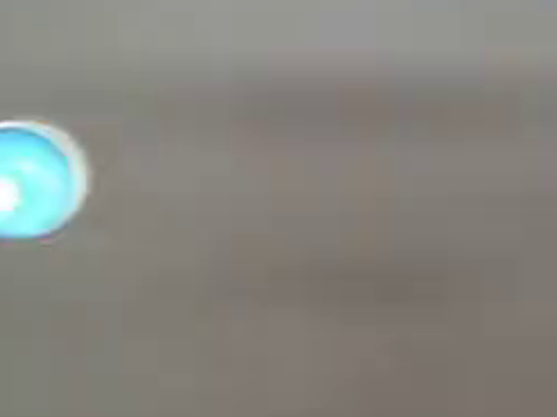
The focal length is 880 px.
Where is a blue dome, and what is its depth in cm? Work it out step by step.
Pixel: (21, 173)
Edges: (19, 123), (19, 236)
Size in pixels = 236 − 123 = 113 px
True size ≈ 5.9 cm
Distance from the camera = focal length × true size / size in pixels = 880 × 5.9 / 113 = 45.9 cm
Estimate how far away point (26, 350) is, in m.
0.506
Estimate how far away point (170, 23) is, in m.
0.451
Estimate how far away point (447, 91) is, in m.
0.464
